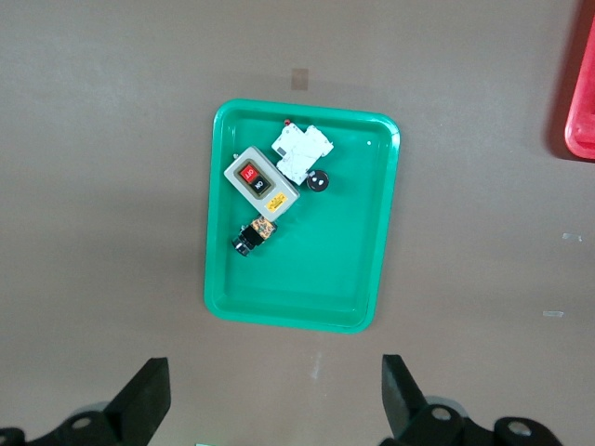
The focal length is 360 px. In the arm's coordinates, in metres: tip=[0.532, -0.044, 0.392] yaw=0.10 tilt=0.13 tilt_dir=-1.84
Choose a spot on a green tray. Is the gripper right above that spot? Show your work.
Green tray: pixel (312, 278)
Spot straight below the gripper: (306, 213)
Offset right in the image ≈ 0.009 m
Offset up in the image ≈ -0.105 m
Image right, in the arm's axes = (cos(yaw), sin(yaw)) = (cos(0.10), sin(0.10)) = (0.995, 0.100)
Image up, in the arm's axes = (-sin(yaw), cos(yaw)) = (-0.100, 0.995)
Move = offset right × image right + offset up × image up = 0.009 × (0.995, 0.100) + (-0.105) × (-0.100, 0.995) = (0.019, -0.104) m
New position = tip + move = (0.532, -0.044) + (0.019, -0.104) = (0.551, -0.148) m
Distance to move = √(0.019² + (-0.104)²) = 0.106 m
Lined up (within 0.02 m)? 0.106 ≥ 0.02, so no
